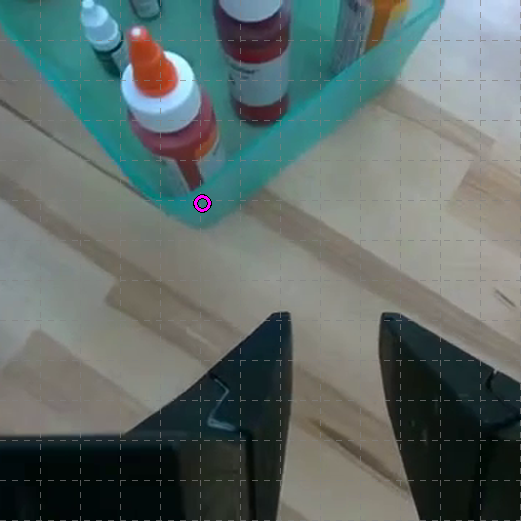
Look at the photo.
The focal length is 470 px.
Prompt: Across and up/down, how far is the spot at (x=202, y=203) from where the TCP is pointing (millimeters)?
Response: left 56, up 4

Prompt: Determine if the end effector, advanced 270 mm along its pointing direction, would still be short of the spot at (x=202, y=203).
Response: No

